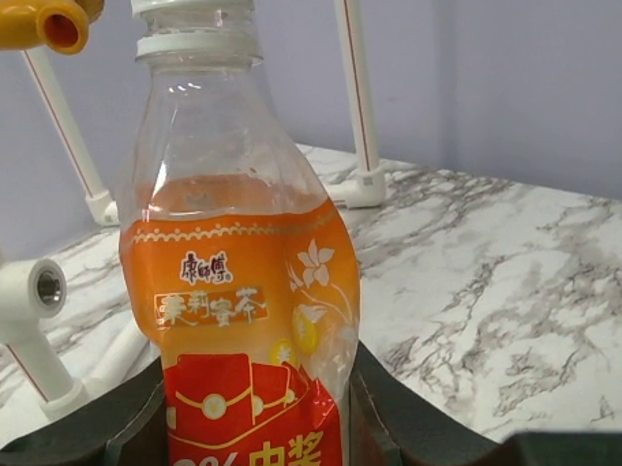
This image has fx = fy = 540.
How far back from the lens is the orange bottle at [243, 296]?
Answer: 10.4cm
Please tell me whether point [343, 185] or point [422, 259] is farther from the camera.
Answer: point [343, 185]
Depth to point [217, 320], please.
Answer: 10.1cm
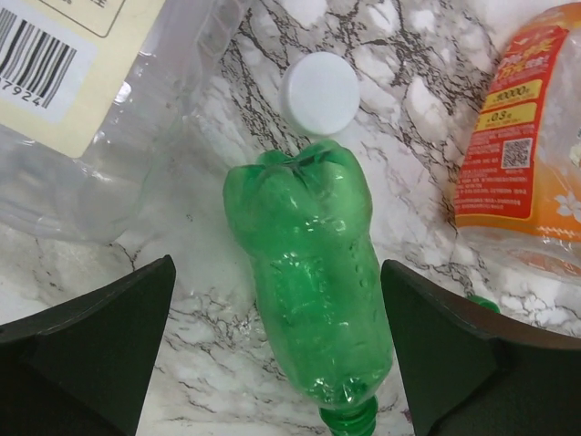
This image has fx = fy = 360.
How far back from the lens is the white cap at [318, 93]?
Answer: 17.2cm
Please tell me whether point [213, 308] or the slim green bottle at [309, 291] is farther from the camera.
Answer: point [213, 308]
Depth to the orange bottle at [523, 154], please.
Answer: 16.9cm
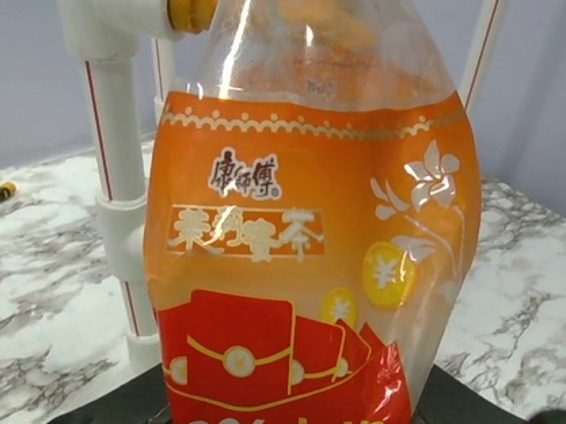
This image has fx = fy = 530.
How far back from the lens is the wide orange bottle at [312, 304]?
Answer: 7.2cm
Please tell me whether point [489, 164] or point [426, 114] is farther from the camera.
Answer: point [489, 164]
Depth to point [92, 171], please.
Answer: 67.1cm
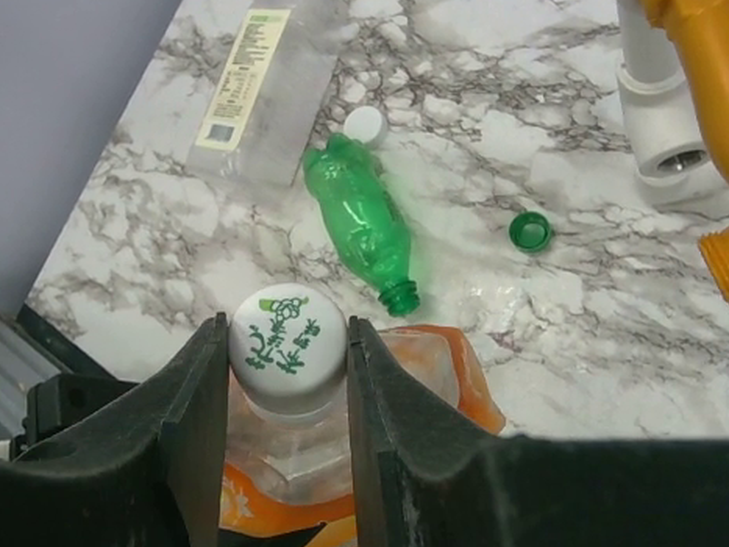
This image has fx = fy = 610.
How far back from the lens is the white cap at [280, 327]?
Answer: 14.3cm
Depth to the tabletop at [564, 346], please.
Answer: 45.3cm
